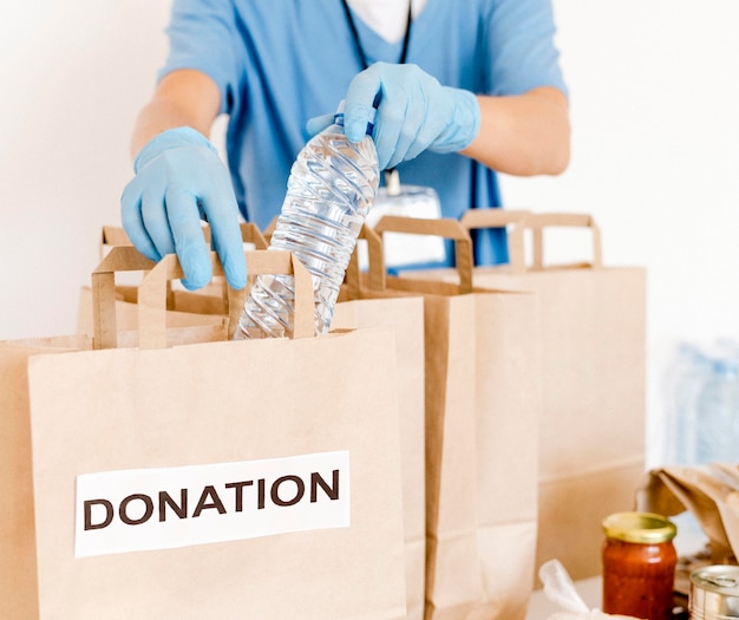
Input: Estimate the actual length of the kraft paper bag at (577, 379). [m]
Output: 0.40
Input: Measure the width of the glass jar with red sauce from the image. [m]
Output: 0.07
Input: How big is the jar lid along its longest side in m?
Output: 0.07
